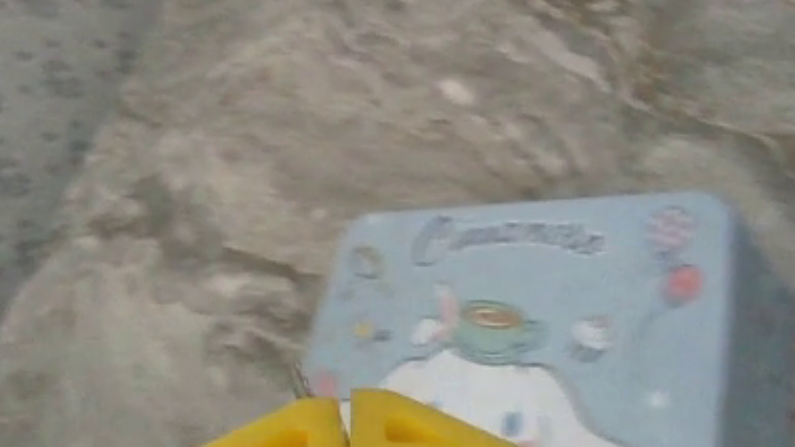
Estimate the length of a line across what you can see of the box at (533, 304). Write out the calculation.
True span: about 18.0 cm
Endpoints: (369, 215), (792, 446)
Span in the image = sqrt((792 - 369)^2 + (446 - 215)^2) = 482 px
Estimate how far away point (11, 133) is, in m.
0.822
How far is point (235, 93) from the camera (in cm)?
66.4
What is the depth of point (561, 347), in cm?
27.4
